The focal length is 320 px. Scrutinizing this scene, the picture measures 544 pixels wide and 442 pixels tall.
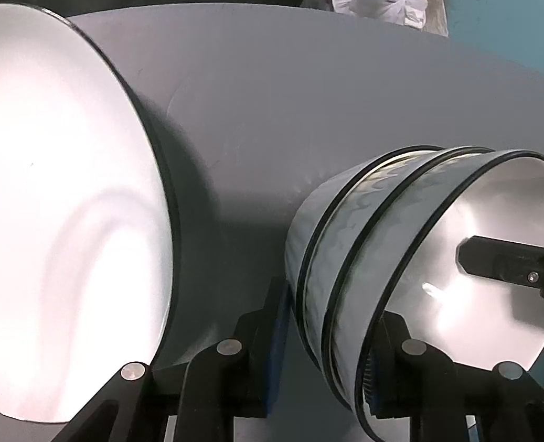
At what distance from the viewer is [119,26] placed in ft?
0.373

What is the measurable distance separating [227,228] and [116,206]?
5.2cm

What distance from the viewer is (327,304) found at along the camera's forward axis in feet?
0.299

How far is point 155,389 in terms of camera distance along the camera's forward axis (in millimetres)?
70

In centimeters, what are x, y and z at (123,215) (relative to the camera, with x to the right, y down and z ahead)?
(-6.4, -0.2, 12.8)

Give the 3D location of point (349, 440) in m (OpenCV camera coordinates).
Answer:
(0.053, 0.170, 0.199)

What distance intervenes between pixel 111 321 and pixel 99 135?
0.080m

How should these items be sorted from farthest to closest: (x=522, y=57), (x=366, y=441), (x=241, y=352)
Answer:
(x=522, y=57) → (x=366, y=441) → (x=241, y=352)

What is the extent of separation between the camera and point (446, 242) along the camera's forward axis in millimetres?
148

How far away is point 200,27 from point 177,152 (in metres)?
0.059

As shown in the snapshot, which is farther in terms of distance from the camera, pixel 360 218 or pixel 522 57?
pixel 522 57

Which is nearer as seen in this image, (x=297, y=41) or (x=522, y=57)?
(x=297, y=41)

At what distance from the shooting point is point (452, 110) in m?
0.176

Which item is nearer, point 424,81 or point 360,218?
point 360,218

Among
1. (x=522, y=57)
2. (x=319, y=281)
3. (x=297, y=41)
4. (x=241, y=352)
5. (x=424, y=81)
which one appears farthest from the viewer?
(x=522, y=57)

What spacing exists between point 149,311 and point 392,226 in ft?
0.342

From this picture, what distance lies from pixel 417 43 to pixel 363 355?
17.9 centimetres

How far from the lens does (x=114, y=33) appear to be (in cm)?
11.4

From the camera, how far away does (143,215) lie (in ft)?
0.416

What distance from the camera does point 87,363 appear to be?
4.91 inches

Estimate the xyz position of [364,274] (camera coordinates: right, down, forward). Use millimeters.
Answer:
(24, 14, 82)

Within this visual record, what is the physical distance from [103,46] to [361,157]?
140 millimetres

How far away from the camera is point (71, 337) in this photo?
12.3 centimetres
